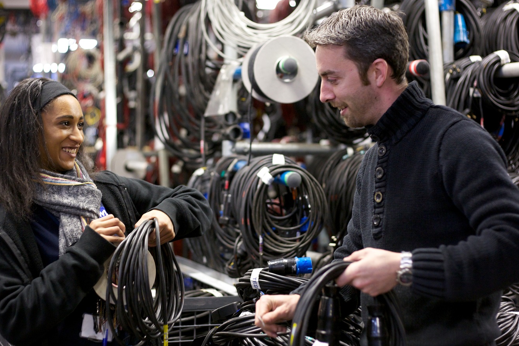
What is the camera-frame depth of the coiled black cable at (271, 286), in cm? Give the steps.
Edge pixels: (237, 292), (307, 280)
Real size across the line of sight ≈ 22.1 cm
Size in the image = √((307 - 237)² + (292 - 280)²) = 71 px
Focal length ≈ 550 px
Depth = focal length × real size / size in the image = 550 × 22.1 / 71 = 171.2 cm
